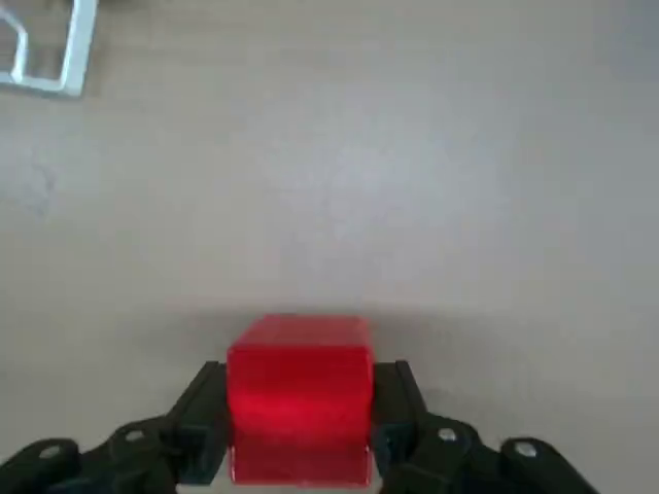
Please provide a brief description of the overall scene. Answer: A glossy red block sits between two gripper fingers at the bottom of the view, above a plain, pale surface. Part of a light grey, frame-like object is visible in the top left corner. The rest of the surface is largely empty.
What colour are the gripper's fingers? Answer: Black.
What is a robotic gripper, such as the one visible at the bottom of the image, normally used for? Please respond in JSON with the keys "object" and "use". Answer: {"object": "gripper", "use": "grasping and moving objects"}
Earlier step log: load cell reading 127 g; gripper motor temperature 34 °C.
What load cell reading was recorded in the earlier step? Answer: 127 g.
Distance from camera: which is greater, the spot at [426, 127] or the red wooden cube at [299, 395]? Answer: The spot at [426, 127] is farther.
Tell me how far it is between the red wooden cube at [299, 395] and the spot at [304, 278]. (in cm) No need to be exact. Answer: My estimate is 10 cm.
